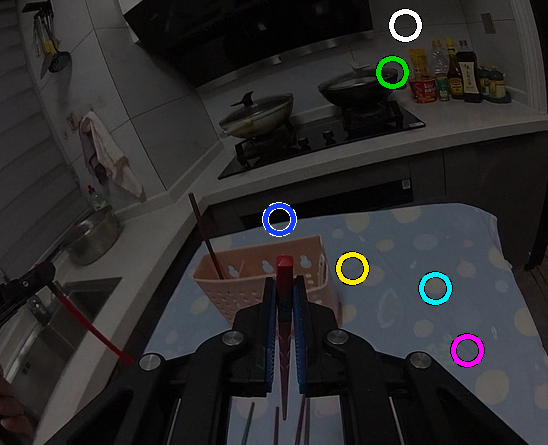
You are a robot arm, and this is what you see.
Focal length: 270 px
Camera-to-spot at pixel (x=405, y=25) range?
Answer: I'd estimate 34.5 inches.
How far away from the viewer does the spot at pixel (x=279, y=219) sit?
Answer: 35.9 inches.
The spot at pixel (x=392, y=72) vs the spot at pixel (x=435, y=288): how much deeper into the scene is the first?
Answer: 17.7 inches more distance.
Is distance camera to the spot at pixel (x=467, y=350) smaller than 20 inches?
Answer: Yes.
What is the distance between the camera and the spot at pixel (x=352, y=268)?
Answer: Close to 18.3 inches.
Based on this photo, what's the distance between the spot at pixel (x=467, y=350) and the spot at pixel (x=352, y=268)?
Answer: 10.0 inches or so.
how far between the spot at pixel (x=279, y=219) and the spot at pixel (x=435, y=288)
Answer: Straight line: 24.2 inches.
